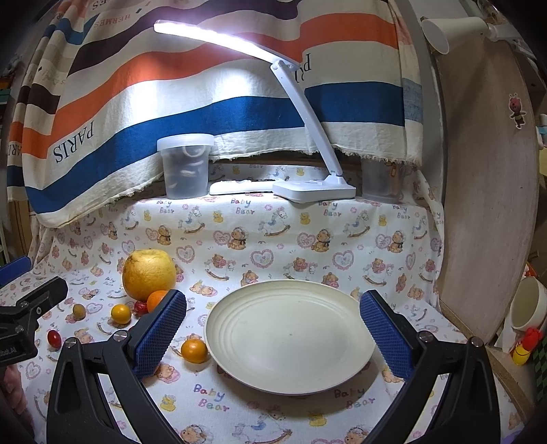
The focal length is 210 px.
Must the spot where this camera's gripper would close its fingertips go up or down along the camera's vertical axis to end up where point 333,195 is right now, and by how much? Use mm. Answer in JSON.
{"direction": "up", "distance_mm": 90}

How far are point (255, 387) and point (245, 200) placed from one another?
25.0cm

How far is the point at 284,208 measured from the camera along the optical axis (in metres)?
0.312

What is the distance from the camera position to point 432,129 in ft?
0.937

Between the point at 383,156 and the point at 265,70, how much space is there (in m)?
0.262

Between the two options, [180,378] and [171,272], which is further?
[171,272]

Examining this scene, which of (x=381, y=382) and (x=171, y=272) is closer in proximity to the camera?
(x=381, y=382)

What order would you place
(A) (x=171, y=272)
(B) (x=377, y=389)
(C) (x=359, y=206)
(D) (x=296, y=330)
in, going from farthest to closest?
(C) (x=359, y=206)
(A) (x=171, y=272)
(D) (x=296, y=330)
(B) (x=377, y=389)

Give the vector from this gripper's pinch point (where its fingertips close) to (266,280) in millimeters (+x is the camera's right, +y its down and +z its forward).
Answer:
(-12, 39, 180)

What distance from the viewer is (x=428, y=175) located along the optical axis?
0.312m

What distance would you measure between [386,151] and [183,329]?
366 mm

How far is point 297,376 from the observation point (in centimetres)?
16.8

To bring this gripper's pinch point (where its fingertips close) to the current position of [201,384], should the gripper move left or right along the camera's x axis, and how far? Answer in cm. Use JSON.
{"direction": "left", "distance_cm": 7.1}

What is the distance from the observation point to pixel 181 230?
12.68 inches

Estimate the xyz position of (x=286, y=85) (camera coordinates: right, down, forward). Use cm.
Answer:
(2.0, -22.1, 26.5)

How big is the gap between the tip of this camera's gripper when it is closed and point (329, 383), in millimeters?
112

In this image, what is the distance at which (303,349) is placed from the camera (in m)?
0.205

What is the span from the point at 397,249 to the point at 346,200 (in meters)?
0.121

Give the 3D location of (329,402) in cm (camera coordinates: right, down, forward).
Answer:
(5.1, 15.7, 13.8)

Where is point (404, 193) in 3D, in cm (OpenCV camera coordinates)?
(26.4, -7.5, 36.1)

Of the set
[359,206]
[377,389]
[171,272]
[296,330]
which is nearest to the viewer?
[377,389]

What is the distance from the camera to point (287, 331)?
0.234 meters

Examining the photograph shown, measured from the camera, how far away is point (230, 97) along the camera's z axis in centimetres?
30.6

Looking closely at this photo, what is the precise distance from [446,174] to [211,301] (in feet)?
1.538

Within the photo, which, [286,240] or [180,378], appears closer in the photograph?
[180,378]

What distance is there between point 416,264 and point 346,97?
1.008 ft

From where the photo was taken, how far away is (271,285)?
1.018 feet
